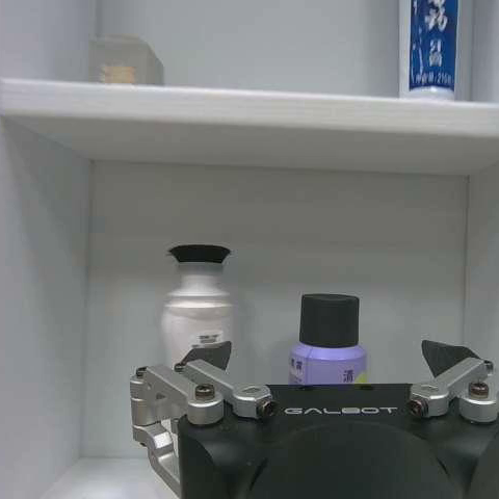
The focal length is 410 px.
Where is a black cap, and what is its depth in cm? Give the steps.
Position in the image: (329, 316)
Endpoints: (300, 321), (358, 321)
Size in pixels = 358 - 300 = 58 px
Actual size ≈ 3.1 cm
Depth = focal length · actual size / size in pixels = 410 · 3.1 / 58 = 21.9 cm
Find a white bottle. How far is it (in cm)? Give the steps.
Position in the image: (197, 321)
Endpoints: (165, 306), (232, 306)
Size in pixels = 232 - 165 = 67 px
Actual size ≈ 3.6 cm
Depth = focal length · actual size / size in pixels = 410 · 3.6 / 67 = 22.0 cm
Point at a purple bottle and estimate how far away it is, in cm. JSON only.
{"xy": [329, 356], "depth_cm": 21.5}
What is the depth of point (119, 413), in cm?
27.6
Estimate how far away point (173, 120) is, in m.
0.20
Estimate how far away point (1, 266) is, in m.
0.19
